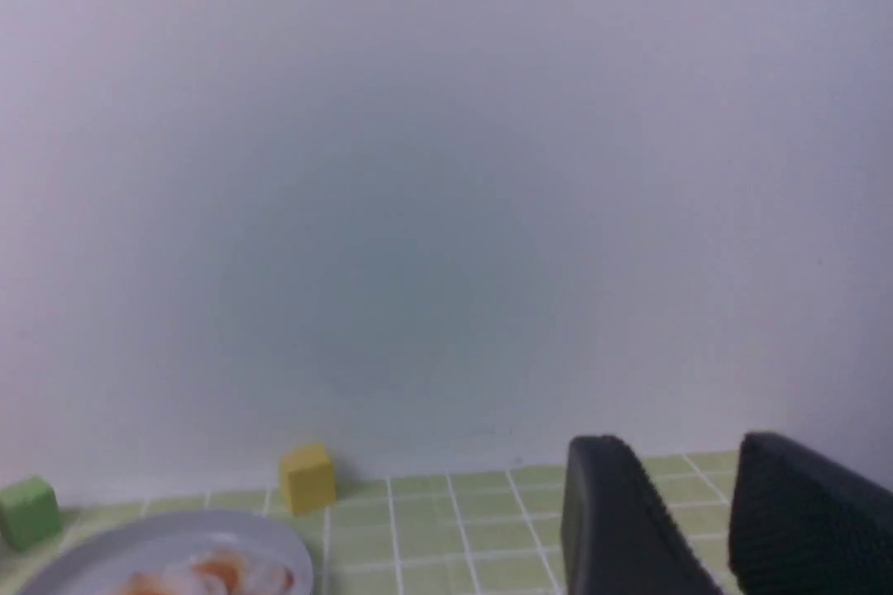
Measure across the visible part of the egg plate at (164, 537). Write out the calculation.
Actual span ~ 16.8 cm
Opposite edges: (62, 552), (308, 552)
Span in pixels = 308 - 62 = 246 px
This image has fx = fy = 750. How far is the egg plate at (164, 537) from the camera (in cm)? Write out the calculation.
Depth = focal length * actual span / span in pixels = 750 * 16.8 / 246 = 51.2 cm
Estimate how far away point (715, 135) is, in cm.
55.4
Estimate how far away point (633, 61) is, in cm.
53.6
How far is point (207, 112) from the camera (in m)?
0.536
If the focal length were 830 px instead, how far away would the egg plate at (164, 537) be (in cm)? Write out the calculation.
Depth = focal length * actual span / span in pixels = 830 * 16.8 / 246 = 56.7 cm
